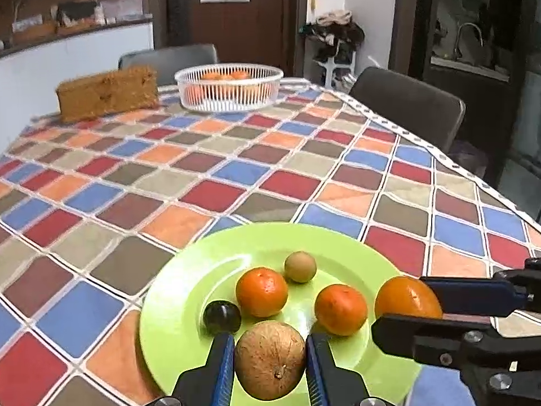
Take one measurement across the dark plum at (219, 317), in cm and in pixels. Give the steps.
Actual span ~ 2.8 cm
Edges: (202, 320), (240, 315)
Span in pixels = sqrt((240 - 202)**2 + (320 - 315)**2) = 38 px
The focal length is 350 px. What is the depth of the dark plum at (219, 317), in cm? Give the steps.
Distance from the camera = focal length * actual span / span in pixels = 350 * 2.8 / 38 = 25.8 cm
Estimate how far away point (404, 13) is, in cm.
142.0
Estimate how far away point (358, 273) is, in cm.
29.9
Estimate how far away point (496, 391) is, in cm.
7.5
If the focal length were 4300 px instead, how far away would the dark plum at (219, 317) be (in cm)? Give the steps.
Distance from the camera = focal length * actual span / span in pixels = 4300 * 2.8 / 38 = 316.8 cm
